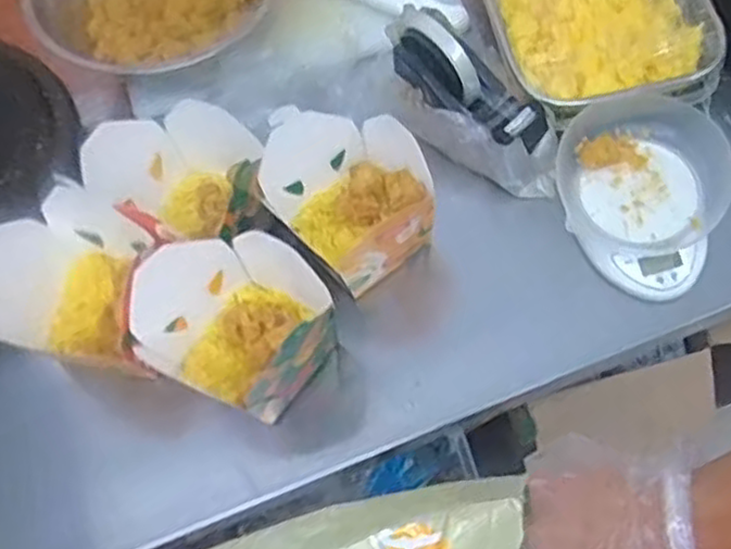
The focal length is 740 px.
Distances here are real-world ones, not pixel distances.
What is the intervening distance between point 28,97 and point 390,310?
14.87 inches

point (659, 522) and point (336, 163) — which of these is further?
point (336, 163)

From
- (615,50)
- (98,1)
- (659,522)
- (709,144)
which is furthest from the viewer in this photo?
(98,1)

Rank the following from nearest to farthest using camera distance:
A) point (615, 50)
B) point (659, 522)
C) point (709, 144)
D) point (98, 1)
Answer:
point (659, 522), point (709, 144), point (615, 50), point (98, 1)

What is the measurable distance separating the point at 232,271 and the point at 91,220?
142mm

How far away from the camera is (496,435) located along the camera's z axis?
44.74 inches

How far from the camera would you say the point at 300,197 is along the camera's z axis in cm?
68.3

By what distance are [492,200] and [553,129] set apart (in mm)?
88

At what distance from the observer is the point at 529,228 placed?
69.6cm

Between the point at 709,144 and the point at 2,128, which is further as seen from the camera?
the point at 2,128

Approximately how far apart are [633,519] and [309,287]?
41.5 cm

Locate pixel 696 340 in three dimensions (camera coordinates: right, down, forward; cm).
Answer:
(53.3, 10.6, 110.3)

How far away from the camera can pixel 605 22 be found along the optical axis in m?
0.702

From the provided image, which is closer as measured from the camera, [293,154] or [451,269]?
[293,154]

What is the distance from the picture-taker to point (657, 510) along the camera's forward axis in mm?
265

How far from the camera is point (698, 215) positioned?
627 mm

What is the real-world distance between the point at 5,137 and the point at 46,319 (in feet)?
0.607

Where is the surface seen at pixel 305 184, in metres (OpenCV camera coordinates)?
(-0.047, -0.079, 0.685)

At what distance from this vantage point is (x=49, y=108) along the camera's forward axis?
755 millimetres

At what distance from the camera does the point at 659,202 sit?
0.630 meters

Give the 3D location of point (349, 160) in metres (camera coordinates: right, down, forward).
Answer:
(-0.009, -0.102, 0.686)

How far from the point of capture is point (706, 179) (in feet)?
2.076

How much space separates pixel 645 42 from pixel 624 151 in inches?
4.79
